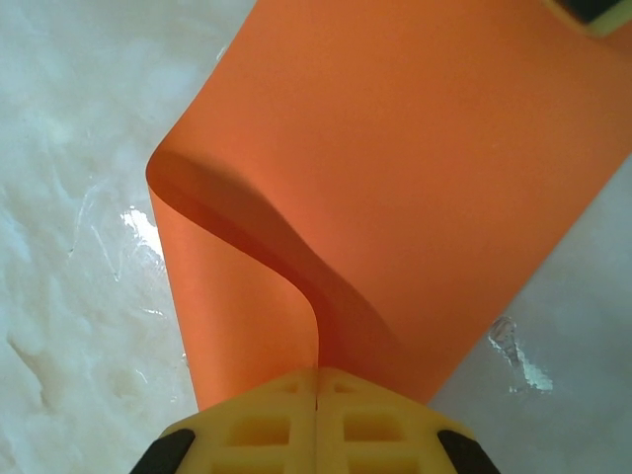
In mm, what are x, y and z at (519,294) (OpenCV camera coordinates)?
(49, 13, 93)

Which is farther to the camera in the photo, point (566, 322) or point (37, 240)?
point (37, 240)

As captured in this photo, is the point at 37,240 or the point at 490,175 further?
the point at 37,240

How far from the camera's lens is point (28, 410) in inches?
4.83

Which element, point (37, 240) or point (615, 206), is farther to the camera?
point (37, 240)

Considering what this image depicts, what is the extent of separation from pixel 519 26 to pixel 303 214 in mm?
66

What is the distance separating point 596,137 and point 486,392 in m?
0.066

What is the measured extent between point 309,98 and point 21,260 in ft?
0.329

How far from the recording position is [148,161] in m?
0.107

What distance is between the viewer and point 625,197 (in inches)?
3.45

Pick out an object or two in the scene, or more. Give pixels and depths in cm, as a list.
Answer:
- desk (59, 296): 11.7 cm
- sheet (415, 167): 9.4 cm

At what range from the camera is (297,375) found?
8.4 cm

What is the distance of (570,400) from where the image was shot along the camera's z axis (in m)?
0.093

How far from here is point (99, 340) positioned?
4.56 inches

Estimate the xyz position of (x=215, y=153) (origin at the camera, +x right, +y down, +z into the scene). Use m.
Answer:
(-0.026, -0.023, 0.102)

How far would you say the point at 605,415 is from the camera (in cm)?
9.2

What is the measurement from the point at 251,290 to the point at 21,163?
8.2cm

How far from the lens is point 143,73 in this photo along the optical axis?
0.345 ft
